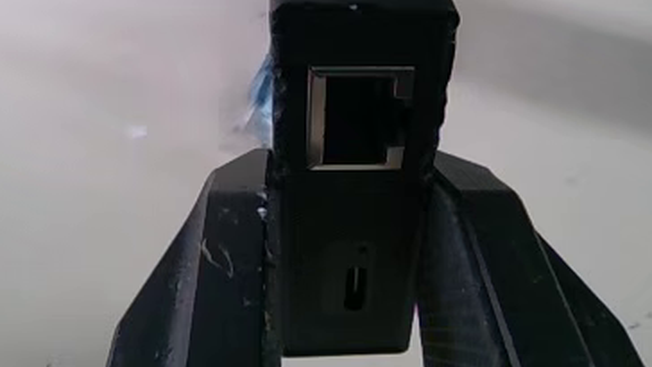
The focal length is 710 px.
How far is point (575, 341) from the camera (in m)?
0.063
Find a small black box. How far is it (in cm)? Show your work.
Pixel: (366, 20)
Endpoints: (275, 112), (443, 114)
Span in the image = sqrt((443 - 275)**2 + (114 - 112)**2) = 168 px
Actual span ~ 1.9 cm
Distance = focal length * actual span / span in the image = 710 * 1.9 / 168 = 8.0 cm
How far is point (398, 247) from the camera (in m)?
0.089
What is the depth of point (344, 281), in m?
0.092
